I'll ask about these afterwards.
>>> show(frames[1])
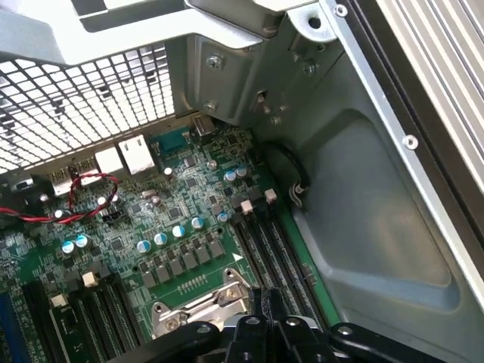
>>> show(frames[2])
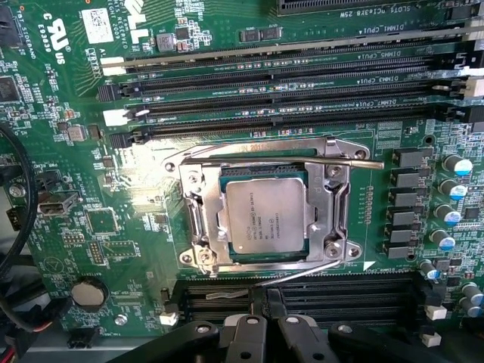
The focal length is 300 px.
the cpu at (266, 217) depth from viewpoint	6.0 inches
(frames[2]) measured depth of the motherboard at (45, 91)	5.6 inches
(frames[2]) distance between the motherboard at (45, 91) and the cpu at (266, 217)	4.9 inches
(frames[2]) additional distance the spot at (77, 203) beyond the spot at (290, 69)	1.5 inches
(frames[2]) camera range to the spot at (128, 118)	5.1 inches
